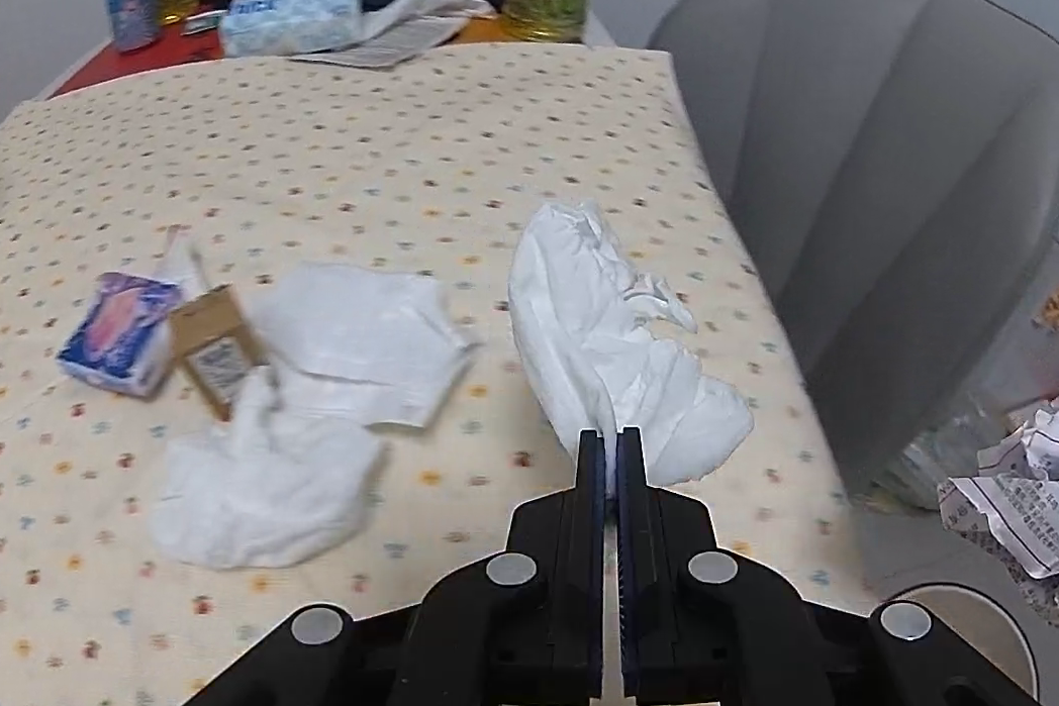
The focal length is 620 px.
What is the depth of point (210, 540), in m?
0.18
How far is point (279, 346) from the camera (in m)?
0.24
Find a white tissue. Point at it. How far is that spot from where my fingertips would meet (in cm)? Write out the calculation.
Where the fingertips would meet: pixel (601, 452), depth ≈ 13.1 cm
White tissue: pixel (578, 307), depth ≈ 14.3 cm
Forward = object depth - fingertip depth = 14.3 - 13.1 = 1.2 cm
Right of the fingertips ≈ -0.5 cm
Down from the fingertips ≈ -3.1 cm
Distance = √(forward² + right² + down²) = √(1.2² + (-0.5)² + (-3.1)²) = 3.4 cm
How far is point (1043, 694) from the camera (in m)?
0.73
